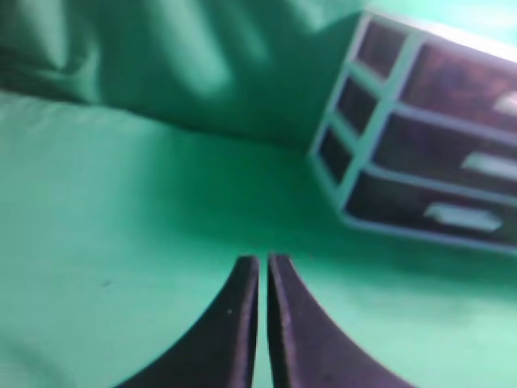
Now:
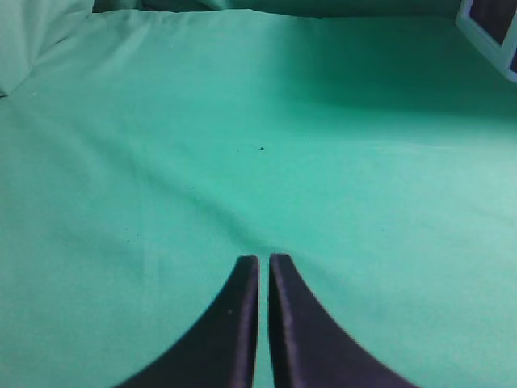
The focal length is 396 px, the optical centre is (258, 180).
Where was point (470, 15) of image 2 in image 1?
[318, 154]
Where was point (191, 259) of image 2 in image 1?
out of view
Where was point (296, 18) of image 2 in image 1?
[168, 128]
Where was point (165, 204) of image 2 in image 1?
out of view
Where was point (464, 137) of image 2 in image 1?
hidden
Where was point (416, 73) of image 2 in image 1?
[267, 206]
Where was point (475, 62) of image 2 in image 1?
[316, 200]
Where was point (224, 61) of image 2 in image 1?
[84, 170]
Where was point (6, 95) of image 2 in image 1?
out of view
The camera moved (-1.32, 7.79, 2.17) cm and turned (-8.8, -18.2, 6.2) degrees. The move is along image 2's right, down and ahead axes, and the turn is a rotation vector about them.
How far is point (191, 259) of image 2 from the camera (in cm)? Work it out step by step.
In image 1: out of view, so can't triangulate
Estimated depth ≈ 28.3 cm
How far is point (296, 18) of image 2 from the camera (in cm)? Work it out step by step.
In image 1: (168, 128)
Lens distortion: small
Corrected for the turn = (168, 128) rotated by (8.8, 18.2, -6.2) degrees = (286, 69)
Disparity in y = 69 - 18 = 51 px
Pixels from centre = 69 - 180 = -111 px
Depth = (focal length × move down - pixels from centre × move ahead) / disparity = (396 × 7.79 - (-111) × 2.17) / 51 = (3084.84 - (-240.87)) / 51 = 3325.71 / 51 = 65.2 cm
